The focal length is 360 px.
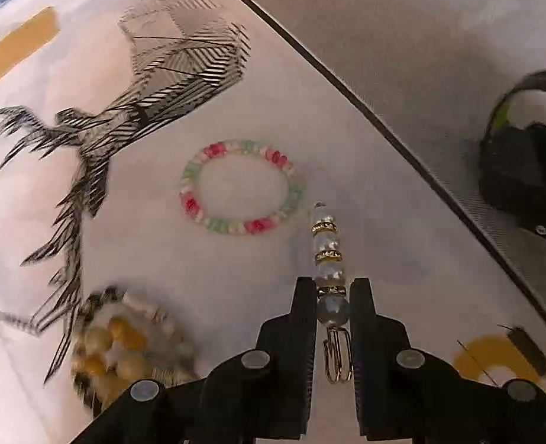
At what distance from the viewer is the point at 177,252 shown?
161mm

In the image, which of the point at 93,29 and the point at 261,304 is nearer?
the point at 261,304

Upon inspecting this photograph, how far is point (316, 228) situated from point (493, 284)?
0.09m

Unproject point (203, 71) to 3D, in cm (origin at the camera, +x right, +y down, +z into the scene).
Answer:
(-4.2, -8.4, 19.3)

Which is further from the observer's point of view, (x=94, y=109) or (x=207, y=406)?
(x=94, y=109)

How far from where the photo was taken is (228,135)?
0.586 feet

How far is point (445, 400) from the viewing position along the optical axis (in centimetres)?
5.6

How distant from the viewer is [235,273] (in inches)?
6.18

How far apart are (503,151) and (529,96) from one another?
0.09 metres

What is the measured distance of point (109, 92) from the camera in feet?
0.64

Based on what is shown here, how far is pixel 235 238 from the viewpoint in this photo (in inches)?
6.38

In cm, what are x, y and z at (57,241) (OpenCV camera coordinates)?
(-11.4, 1.2, 16.6)

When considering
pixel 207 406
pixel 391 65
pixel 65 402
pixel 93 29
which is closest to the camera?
pixel 207 406

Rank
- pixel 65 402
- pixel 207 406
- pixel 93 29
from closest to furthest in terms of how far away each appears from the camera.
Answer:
pixel 207 406, pixel 65 402, pixel 93 29

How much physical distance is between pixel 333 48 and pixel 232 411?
195 mm

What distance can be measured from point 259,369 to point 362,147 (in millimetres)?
130

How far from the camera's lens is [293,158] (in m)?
0.17

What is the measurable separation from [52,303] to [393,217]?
6.79 inches

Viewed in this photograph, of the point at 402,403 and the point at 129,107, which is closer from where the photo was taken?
the point at 402,403

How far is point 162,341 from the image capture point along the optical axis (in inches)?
5.83

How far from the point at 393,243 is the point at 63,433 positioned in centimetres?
18.8

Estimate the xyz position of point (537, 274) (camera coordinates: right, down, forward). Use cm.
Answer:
(12.9, 2.9, 14.5)

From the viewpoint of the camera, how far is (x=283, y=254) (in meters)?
0.16
